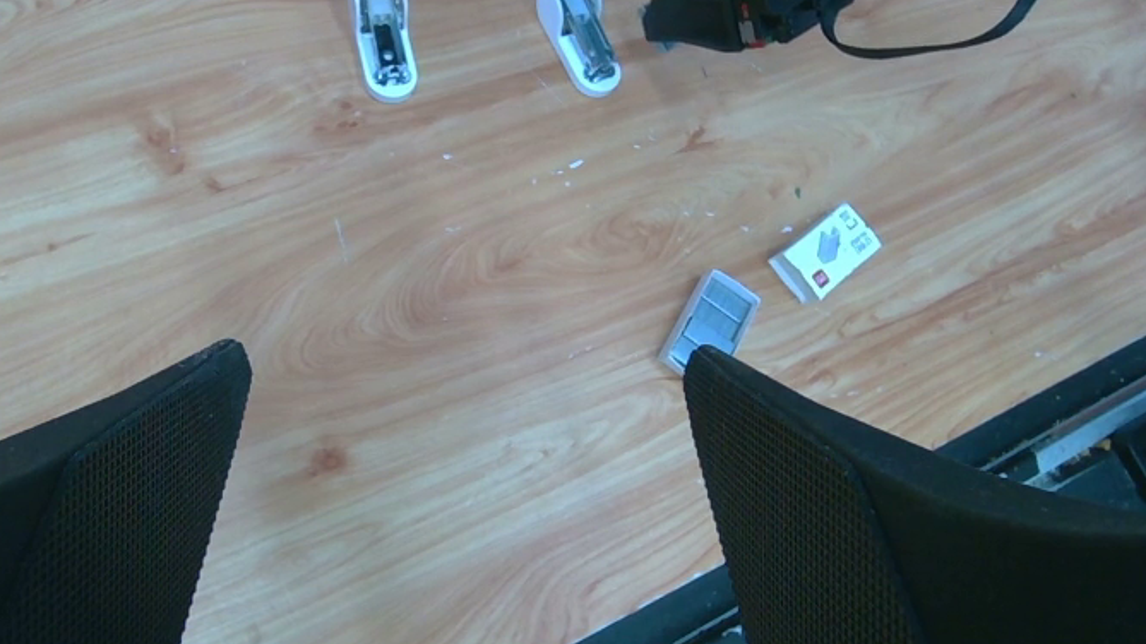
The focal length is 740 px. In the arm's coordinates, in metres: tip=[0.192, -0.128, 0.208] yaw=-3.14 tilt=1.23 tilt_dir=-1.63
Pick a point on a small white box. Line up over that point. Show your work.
Small white box: pixel (814, 264)
Going straight down, the gripper lands at: (386, 450)
Offset right in the picture ≈ 0.217 m
Offset up in the picture ≈ 0.102 m
Picture right, in the arm's axes = (cos(yaw), sin(yaw)) = (cos(-3.14), sin(-3.14)) = (-1.000, -0.002)
Picture up, in the arm's axes = (-sin(yaw), cos(yaw)) = (0.002, -1.000)
Move = offset right * picture right + offset up * picture up = 0.217 * (-1.000, -0.002) + 0.102 * (0.002, -1.000) = (-0.217, -0.102) m
Goal = tip + move = (0.192, -0.128) + (-0.217, -0.102) = (-0.025, -0.230) m
Distance to move = sqrt((-0.217)^2 + (-0.102)^2) = 0.240 m
Lined up to begin with (within 0.02 m)? 0.240 >= 0.02, so no
